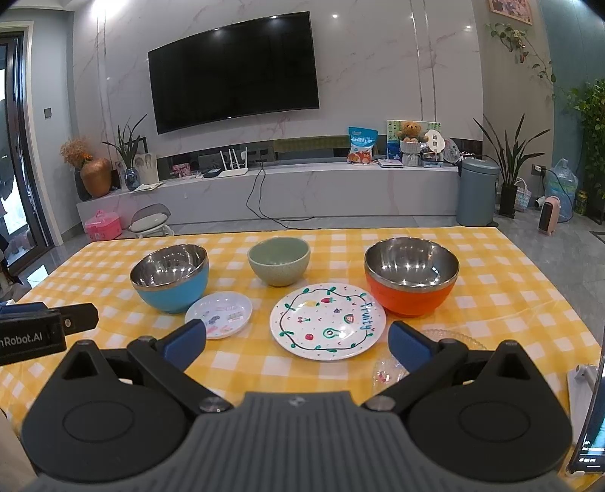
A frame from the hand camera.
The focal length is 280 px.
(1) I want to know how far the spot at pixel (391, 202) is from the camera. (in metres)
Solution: 1.647 m from the camera.
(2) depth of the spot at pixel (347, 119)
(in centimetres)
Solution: I'd estimate 167.1 cm.
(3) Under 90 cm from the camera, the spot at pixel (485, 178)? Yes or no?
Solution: No.
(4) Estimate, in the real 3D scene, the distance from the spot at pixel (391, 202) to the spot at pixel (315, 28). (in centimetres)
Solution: Approximately 122.1 cm.
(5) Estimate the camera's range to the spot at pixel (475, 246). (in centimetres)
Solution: About 48.9 cm from the camera.
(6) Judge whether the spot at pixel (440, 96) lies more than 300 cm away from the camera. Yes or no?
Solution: No.
